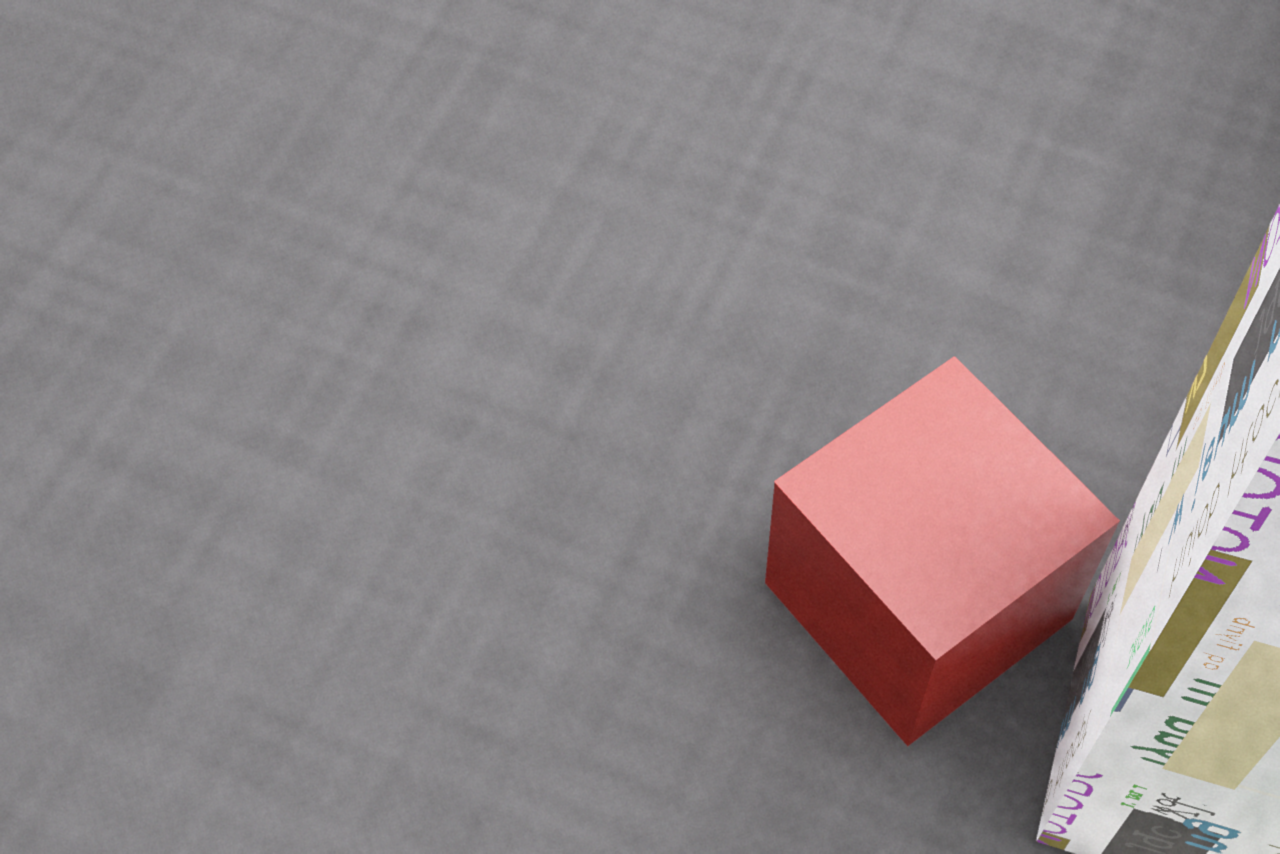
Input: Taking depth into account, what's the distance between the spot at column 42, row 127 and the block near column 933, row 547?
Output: 8.5 inches
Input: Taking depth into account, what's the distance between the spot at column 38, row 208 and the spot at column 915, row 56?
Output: 7.4 inches
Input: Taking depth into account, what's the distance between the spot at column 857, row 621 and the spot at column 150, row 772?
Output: 4.9 inches
